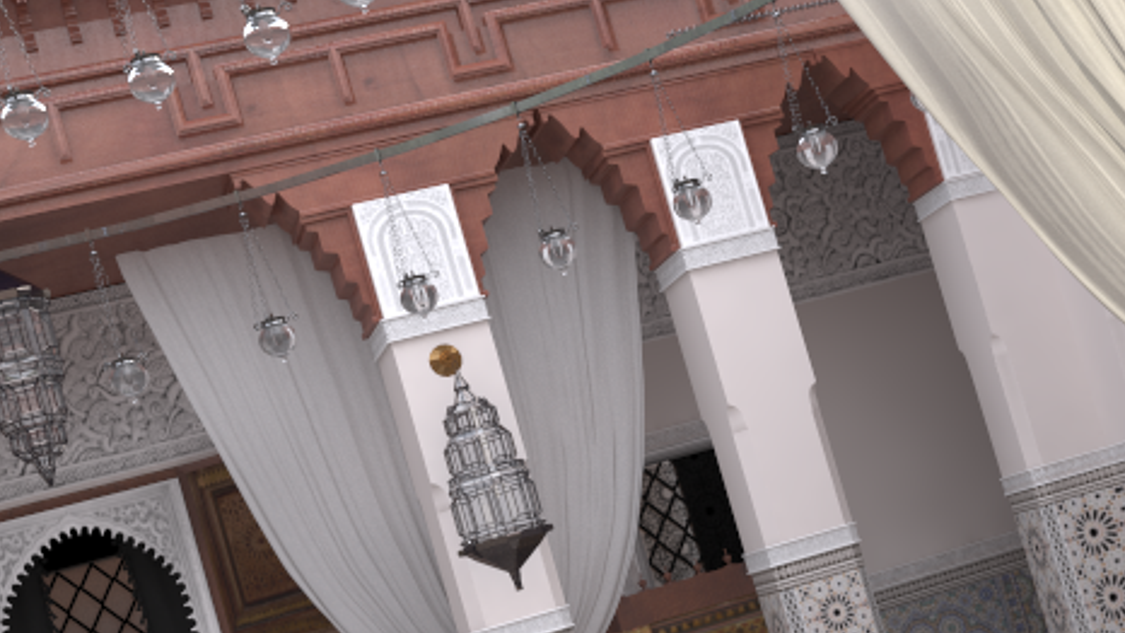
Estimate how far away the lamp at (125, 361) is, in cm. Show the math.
Edge pixels: (93, 238), (134, 406)
Actual span: about 35.5 cm
Span in pixels = sqrt((134 - 93)^2 + (406 - 238)^2) = 173 px
Focal length: about 2140 px
Depth = focal length * actual span / span in pixels = 2140 * 35.5 / 173 = 439.1 cm
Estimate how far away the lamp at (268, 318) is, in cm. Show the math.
Edge pixels: (240, 186), (273, 357)
Actual span: about 36.3 cm
Span in pixels = sqrt((273 - 240)^2 + (357 - 186)^2) = 174 px
Depth = focal length * actual span / span in pixels = 2140 * 36.3 / 174 = 446.4 cm
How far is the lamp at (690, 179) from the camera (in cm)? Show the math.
Edge pixels: (653, 61), (680, 221)
Actual span: about 32.4 cm
Span in pixels = sqrt((680 - 653)^2 + (221 - 61)^2) = 162 px
Depth = focal length * actual span / span in pixels = 2140 * 32.4 / 162 = 428.0 cm
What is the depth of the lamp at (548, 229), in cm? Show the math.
Edge pixels: (522, 114), (554, 270)
Actual span: about 32.7 cm
Span in pixels = sqrt((554 - 522)^2 + (270 - 114)^2) = 159 px
Depth = focal length * actual span / span in pixels = 2140 * 32.7 / 159 = 440.1 cm
